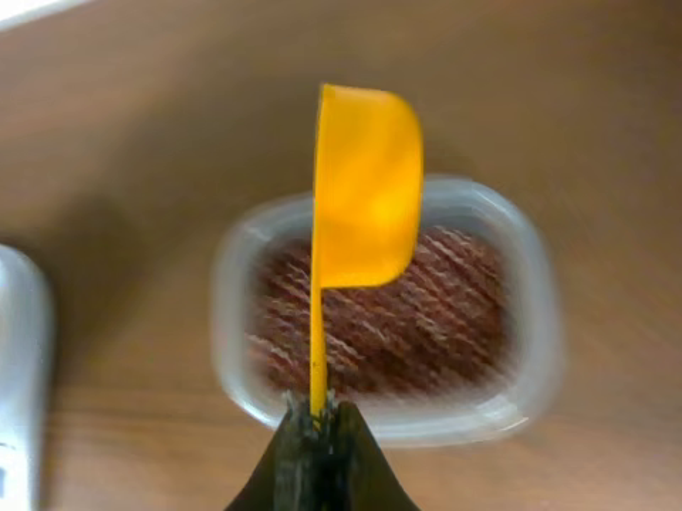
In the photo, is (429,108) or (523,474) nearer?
(523,474)

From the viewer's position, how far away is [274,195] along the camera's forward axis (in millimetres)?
339

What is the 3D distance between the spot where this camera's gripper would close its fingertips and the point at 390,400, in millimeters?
156

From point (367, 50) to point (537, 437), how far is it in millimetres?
285

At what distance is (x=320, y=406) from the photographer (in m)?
0.086

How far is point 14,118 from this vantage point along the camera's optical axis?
0.443 metres

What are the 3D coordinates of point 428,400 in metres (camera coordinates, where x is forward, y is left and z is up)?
(0.239, -0.045, -0.075)

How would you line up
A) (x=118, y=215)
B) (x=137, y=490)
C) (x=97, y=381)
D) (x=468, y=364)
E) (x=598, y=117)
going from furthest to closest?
(x=118, y=215)
(x=97, y=381)
(x=137, y=490)
(x=598, y=117)
(x=468, y=364)

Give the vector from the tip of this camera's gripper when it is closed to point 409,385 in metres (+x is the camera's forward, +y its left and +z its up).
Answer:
(0.149, -0.039, -0.034)

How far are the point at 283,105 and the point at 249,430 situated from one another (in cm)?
23.8

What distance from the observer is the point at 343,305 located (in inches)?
10.20

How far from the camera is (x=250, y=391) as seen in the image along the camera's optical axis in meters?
0.238

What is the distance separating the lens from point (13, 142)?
1.429 ft

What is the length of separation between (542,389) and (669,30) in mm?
235

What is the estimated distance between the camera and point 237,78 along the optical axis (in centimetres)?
37.5

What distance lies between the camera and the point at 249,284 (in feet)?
0.857

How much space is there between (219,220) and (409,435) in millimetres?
215

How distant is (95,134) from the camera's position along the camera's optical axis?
0.406m

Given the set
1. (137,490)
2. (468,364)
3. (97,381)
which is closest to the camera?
(468,364)

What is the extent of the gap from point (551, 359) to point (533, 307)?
0.078 metres

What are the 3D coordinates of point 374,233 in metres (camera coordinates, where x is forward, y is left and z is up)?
(0.121, -0.009, 0.006)

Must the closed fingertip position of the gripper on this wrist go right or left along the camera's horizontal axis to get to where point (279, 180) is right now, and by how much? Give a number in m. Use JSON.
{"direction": "left", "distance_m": 0.044}

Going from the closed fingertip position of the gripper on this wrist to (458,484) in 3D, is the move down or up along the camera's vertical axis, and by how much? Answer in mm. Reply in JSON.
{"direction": "down", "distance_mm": 95}

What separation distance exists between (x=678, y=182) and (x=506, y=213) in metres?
0.130

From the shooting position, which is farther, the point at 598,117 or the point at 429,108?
the point at 429,108

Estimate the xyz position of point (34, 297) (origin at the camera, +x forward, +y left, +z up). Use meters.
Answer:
(0.360, 0.244, -0.033)
